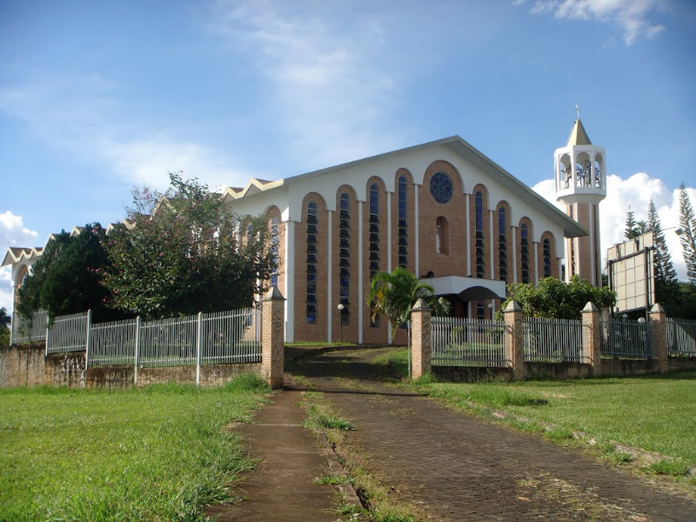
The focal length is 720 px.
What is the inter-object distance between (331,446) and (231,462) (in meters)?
1.88

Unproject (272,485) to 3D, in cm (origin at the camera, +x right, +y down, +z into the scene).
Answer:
(-65, 195, 620)

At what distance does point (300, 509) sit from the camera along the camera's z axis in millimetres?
5543

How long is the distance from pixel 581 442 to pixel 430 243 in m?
27.3

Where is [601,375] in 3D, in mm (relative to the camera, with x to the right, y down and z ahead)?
(7352, 3317, 20734)

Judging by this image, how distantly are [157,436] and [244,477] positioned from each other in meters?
2.38

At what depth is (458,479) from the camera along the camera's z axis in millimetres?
6969

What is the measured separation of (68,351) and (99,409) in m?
10.3

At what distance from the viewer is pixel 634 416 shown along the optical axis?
11.3 metres

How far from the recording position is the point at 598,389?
16266mm

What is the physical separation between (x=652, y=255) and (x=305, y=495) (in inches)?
833

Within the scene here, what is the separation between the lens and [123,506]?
504cm

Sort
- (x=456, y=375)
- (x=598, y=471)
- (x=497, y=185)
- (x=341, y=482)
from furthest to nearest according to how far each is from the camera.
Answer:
(x=497, y=185), (x=456, y=375), (x=598, y=471), (x=341, y=482)

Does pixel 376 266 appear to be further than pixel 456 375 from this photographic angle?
Yes

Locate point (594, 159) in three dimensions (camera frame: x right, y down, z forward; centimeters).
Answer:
(1462, -601, 4241)

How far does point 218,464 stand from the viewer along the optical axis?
6.63 metres

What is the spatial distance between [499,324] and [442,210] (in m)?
18.6

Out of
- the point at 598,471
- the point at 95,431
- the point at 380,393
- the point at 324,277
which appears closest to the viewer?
the point at 598,471

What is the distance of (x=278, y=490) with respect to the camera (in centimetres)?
606

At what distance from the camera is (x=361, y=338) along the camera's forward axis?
32.9 metres

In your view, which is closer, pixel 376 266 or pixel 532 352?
pixel 532 352

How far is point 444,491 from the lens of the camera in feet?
21.4

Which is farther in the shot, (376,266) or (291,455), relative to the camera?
(376,266)
